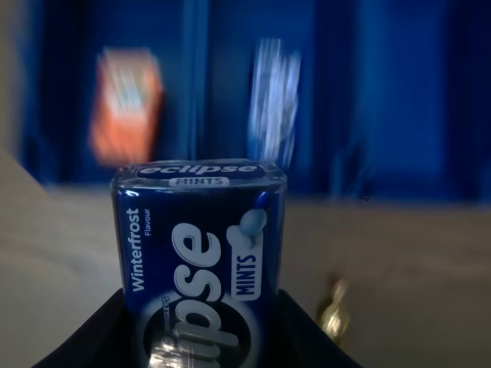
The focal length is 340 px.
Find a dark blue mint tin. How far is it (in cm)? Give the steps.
Location: (198, 255)
Opposite edges: (122, 263), (278, 263)
Size in pixels = 278 − 122 = 156 px
Physical size ≈ 3.6 cm
Distance = focal length × physical size ÷ size in pixels = 340 × 3.6 ÷ 156 = 7.8 cm
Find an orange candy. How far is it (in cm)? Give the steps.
Location: (128, 102)
Opposite edges: (94, 104), (158, 111)
Size in pixels = √((158 − 94)² + (111 − 104)²) = 64 px
Physical size ≈ 4.1 cm
Distance = focal length × physical size ÷ size in pixels = 340 × 4.1 ÷ 64 = 21.8 cm
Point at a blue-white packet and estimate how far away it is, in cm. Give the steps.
Location: (273, 87)
Opposite edges: (249, 101), (297, 105)
Size in pixels = √((297 − 249)² + (105 − 101)²) = 48 px
Physical size ≈ 3.5 cm
Distance = focal length × physical size ÷ size in pixels = 340 × 3.5 ÷ 48 = 24.8 cm
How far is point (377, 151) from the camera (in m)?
0.246
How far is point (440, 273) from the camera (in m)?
0.252
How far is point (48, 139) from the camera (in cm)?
20.8
